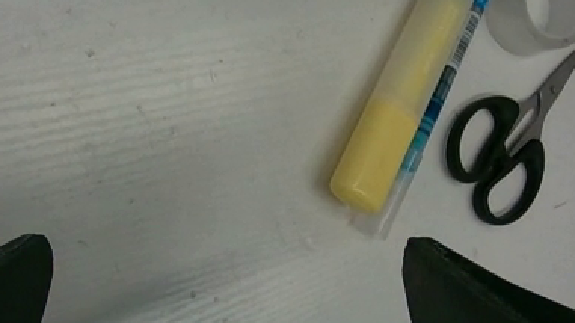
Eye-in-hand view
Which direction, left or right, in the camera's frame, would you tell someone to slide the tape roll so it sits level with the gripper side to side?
Left.
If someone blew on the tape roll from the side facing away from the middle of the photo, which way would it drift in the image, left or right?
Left.
